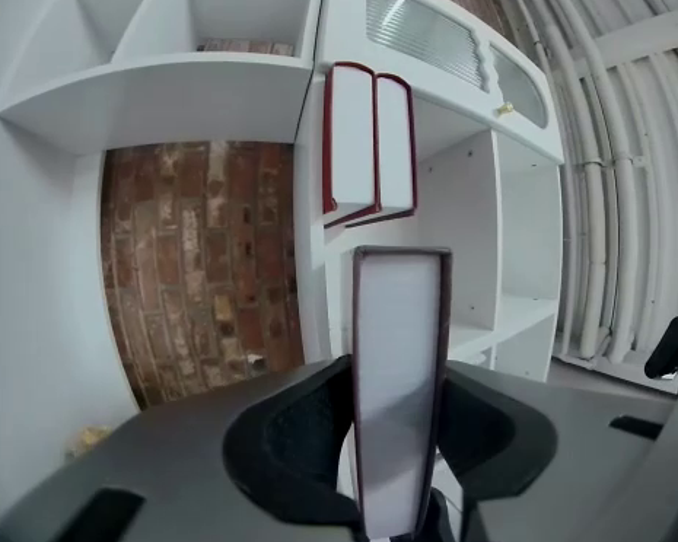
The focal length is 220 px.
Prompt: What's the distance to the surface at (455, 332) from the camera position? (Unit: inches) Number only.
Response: 14.5

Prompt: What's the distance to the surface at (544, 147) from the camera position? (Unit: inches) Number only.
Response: 12.6

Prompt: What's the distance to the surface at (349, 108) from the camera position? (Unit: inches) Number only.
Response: 7.8

